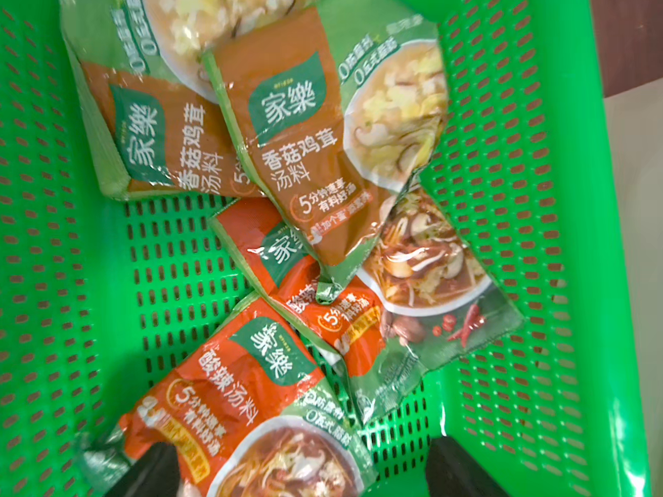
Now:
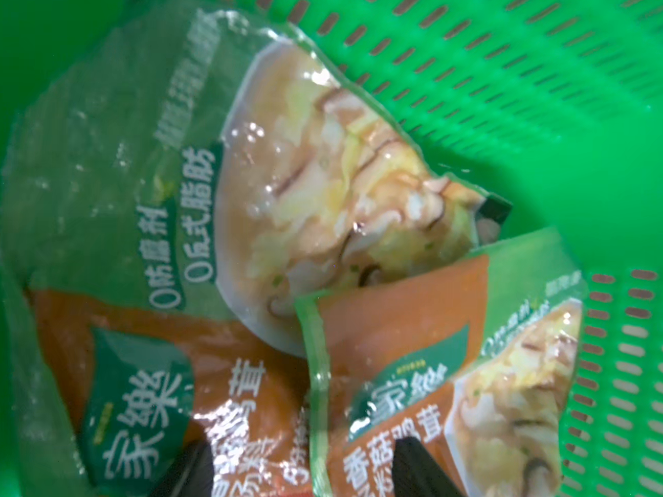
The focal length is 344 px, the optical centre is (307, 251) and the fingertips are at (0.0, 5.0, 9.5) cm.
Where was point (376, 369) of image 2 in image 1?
[256, 84]
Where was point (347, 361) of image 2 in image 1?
[235, 81]
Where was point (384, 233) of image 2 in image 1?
[257, 21]
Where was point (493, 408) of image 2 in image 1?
[386, 133]
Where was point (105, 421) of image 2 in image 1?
[124, 131]
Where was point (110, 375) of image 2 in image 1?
[121, 105]
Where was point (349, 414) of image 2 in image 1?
[251, 119]
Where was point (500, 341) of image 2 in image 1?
[356, 67]
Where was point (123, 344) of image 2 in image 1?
[123, 89]
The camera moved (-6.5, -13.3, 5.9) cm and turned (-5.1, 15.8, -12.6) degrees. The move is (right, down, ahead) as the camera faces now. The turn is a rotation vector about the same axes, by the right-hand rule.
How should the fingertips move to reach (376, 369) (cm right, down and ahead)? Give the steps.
Match in image 1: (256, 84)
Lens distortion: small
With the camera's turn undone = (256, 84) rotated by (5.1, -15.8, 12.6) degrees = (195, 12)
Parallax in y = 12 − 369 = -357 px
Pixels from centre = 12 − 251 = -239 px
Depth = (focal length × move down − pixels from centre × move ahead) / parallax = (344 × (-13.3) − (-239) × 5.9) / (-357) = (-4575.2 − (-1410.1)) / (-357) = -3165.1 / (-357) = 8.9 cm
Right of the camera = (x − centre x) × depth / focal length = (376 − 307) × 8.9 / 344 = 1.8 cm
Down from the camera = (y − centre y) × depth / focal length = (369 − 251) × 8.9 / 344 = 3.1 cm
From the fingertips = (right, down, depth) − fingertips = (1.8, 3.1, 8.9) − (0.0, 5.0, 9.5) = (1.8, -1.9, -0.6) cm
Between the fingers? no
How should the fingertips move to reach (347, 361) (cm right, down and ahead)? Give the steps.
Match in image 1: (235, 81)
Lens distortion: small
With the camera's turn undone = (235, 81) rotated by (5.1, -15.8, 12.6) degrees = (171, -2)
Parallax in y = -2 − 361 = -363 px
Pixels from centre = -2 − 251 = -253 px
Depth = (focal length × move down − pixels from centre × move ahead) / parallax = (344 × (-13.3) − (-253) × 5.9) / (-363) = (-4575.2 − (-1492.7)) / (-363) = -3082.5 / (-363) = 8.5 cm
Right of the camera ≈ 1.0 cm
Down from the camera ≈ 2.5 cm
From the fingertips = (right, down, depth) − fingertips = (1.0, 2.5, 8.5) − (0.0, 5.0, 9.5) = (1.0, -2.5, -1.0) cm
Between the fingers? no
